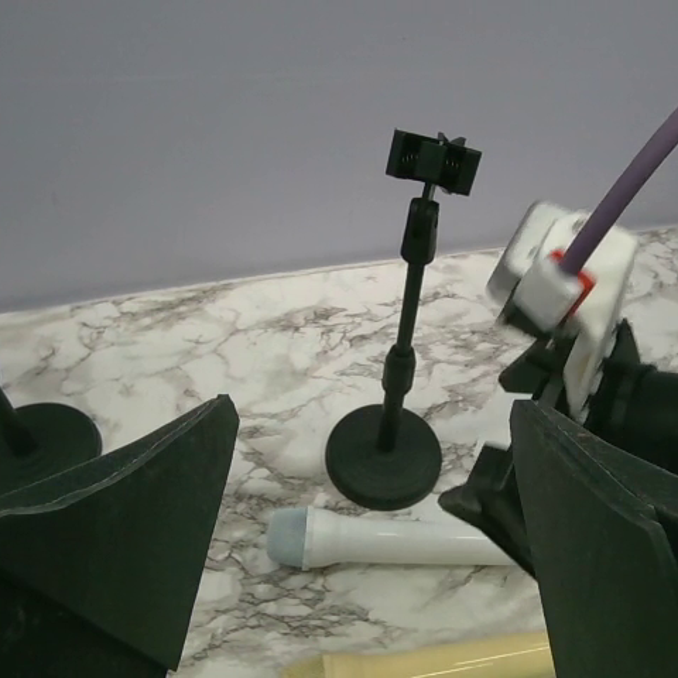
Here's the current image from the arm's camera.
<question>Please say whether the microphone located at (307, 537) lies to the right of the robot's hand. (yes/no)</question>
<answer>no</answer>
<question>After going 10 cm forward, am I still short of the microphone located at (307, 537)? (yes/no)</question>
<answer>no</answer>
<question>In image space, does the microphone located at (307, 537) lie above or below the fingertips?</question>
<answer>below</answer>
